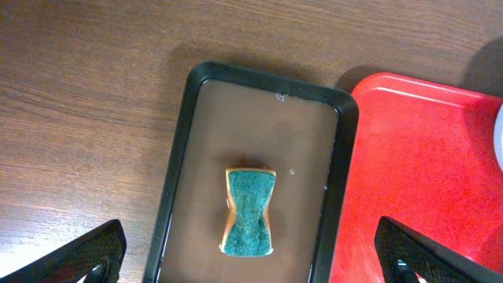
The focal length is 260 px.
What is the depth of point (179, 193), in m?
0.292
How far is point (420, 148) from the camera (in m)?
0.319
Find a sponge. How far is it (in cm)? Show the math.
Position in the image: (250, 181)
Edges: (246, 256), (249, 168)
Span in the image = √((249 - 246)² + (256 - 168)²) = 88 px
Actual span ≈ 9.2 cm
Distance = focal length × actual span / span in the image = 260 × 9.2 / 88 = 27.2 cm
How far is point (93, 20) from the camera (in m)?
0.304
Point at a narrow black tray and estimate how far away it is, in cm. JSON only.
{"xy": [208, 71], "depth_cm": 28.4}
